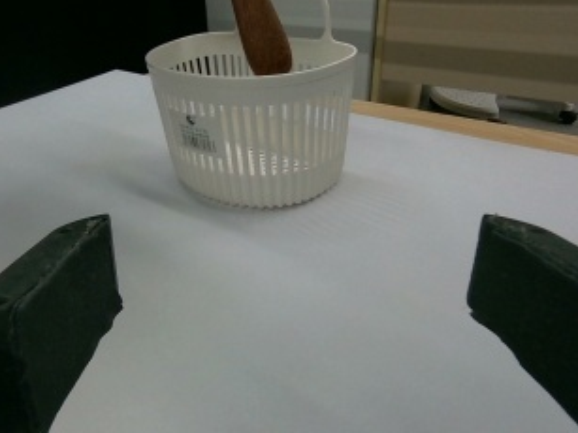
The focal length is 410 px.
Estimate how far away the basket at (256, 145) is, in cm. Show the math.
Actual size: about 14.0 cm
Edges: (155, 95), (351, 95)
Size in the image = 351 - 155 = 196 px
Distance = focal length * actual size / size in the image = 410 * 14.0 / 196 = 29.3 cm
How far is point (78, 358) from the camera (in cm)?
7.8
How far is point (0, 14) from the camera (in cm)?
97.3
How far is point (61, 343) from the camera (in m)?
0.072
